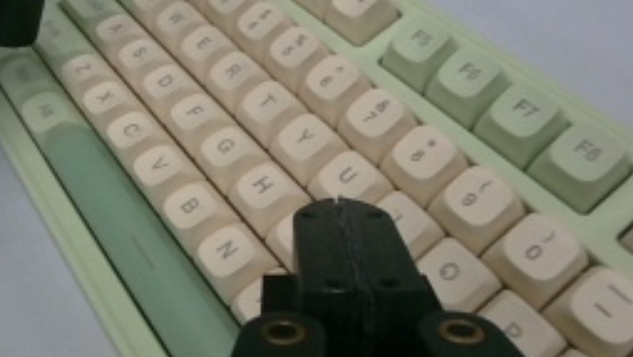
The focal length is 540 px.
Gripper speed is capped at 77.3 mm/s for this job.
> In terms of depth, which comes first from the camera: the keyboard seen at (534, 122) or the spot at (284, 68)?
the keyboard seen at (534, 122)
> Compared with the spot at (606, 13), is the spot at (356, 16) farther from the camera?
no
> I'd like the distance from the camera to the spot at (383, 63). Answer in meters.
0.174 m
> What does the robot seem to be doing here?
It seems to be reaching over a keyboard, perhaps to press a key.
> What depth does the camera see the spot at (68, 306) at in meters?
0.170 m
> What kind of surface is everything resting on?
A plain, pale greyish surface
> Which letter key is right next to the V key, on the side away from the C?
The B key is next to the V key on that side.
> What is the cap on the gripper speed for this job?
The gripper speed is capped at 77.3 mm/s.
